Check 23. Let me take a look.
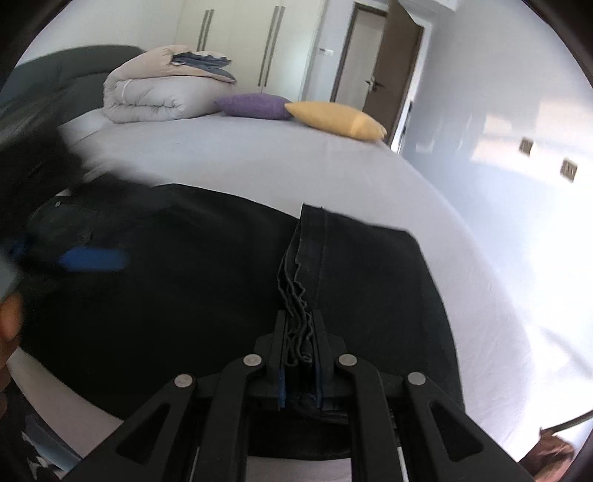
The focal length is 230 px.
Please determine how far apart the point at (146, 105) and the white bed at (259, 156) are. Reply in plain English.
Looks like 84.7 cm.
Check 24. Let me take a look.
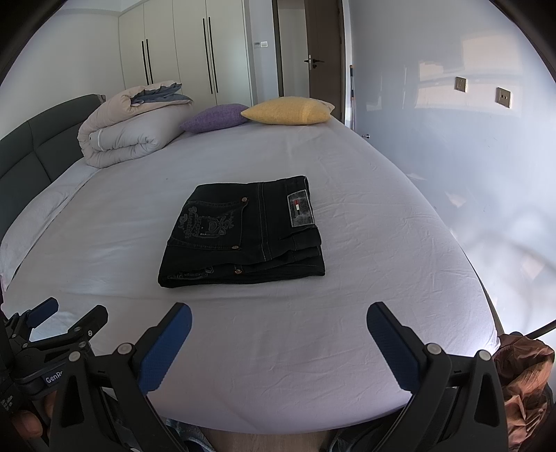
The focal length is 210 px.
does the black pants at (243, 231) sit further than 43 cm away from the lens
No
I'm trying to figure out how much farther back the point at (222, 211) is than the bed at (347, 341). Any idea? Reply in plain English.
Something like 16.6 cm.
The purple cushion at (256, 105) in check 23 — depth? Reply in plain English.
91.9 cm.
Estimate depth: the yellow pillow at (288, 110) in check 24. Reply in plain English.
I'd estimate 87.7 cm.
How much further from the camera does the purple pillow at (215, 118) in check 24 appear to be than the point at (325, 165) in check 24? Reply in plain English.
That's about 44.5 cm.
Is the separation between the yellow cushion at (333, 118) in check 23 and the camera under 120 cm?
Yes
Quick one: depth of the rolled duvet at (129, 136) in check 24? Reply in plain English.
81.0 cm from the camera.
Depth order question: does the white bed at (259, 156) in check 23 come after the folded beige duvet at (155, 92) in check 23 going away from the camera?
No
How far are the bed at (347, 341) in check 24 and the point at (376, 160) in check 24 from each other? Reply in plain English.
About 52.3 cm apart.
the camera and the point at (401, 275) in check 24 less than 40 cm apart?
Yes
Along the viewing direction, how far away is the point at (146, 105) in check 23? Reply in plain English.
About 73.5 cm from the camera.
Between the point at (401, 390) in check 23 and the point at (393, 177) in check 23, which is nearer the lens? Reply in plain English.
That would be the point at (401, 390) in check 23.
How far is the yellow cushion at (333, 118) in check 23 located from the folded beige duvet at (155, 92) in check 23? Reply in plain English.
~82.2 cm
